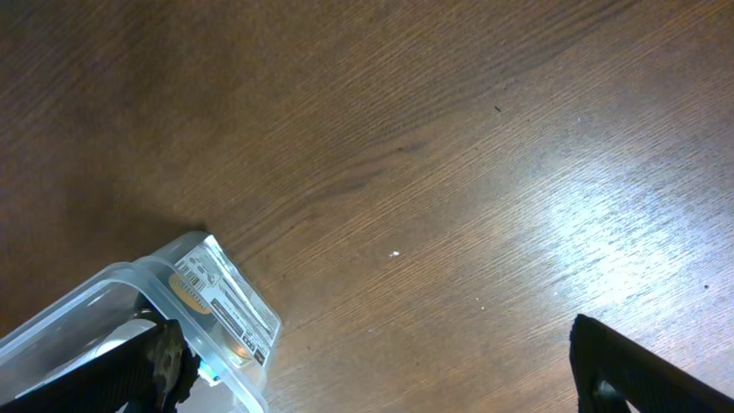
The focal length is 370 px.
Query: From the camera, how far is pixel column 227, row 114 in mm? Tell me briefly.
Result: Roughly 271 mm.
Query: Pixel column 240, row 188 — depth in mm? Tell me briefly.
Result: It's about 286 mm away.
Query: Need the camera-distance difference: pixel column 299, row 386 minus pixel column 679, row 148. Answer in mm. Tell me briefly.
Result: It's 68 mm deeper.
